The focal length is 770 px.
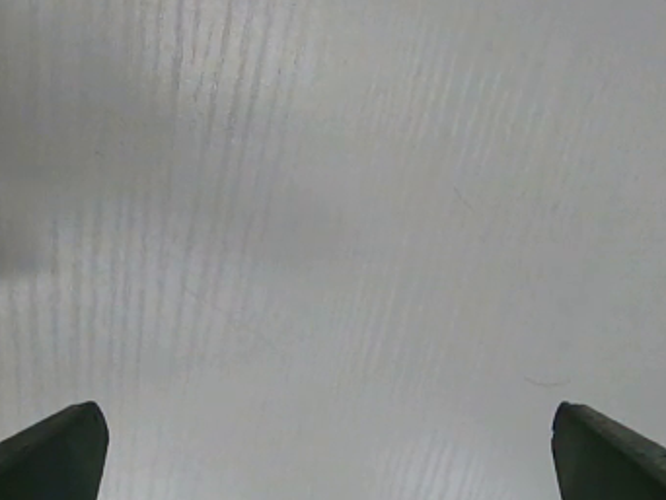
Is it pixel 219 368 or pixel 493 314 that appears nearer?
pixel 219 368

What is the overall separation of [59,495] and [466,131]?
0.146 m

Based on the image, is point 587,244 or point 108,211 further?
point 587,244

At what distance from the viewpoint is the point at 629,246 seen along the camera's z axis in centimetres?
26.6

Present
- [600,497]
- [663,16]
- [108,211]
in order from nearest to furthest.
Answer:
1. [600,497]
2. [108,211]
3. [663,16]

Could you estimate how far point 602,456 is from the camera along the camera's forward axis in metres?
0.121

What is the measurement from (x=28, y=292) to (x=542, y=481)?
8.24 inches

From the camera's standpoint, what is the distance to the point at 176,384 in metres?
0.205

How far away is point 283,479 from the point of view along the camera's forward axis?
23.4 centimetres

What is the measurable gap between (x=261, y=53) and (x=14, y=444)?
0.352 ft

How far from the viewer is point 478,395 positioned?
26.0 cm

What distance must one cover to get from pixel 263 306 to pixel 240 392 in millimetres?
27

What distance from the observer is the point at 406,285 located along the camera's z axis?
22.8 cm

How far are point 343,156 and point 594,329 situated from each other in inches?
5.00

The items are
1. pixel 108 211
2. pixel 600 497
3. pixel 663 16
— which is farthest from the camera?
pixel 663 16

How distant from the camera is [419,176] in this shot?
21.6 centimetres

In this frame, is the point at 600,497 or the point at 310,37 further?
the point at 310,37

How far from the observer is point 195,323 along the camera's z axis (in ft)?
0.662

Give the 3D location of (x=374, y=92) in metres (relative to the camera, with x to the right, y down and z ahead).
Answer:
(0.010, -0.040, 0.201)

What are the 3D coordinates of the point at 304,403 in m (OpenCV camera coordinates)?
(-0.009, 0.047, 0.228)

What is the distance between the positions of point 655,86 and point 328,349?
0.431 feet

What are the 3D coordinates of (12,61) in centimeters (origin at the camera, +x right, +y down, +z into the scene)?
(-6.7, -3.9, 16.2)

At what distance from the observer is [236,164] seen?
0.628 feet
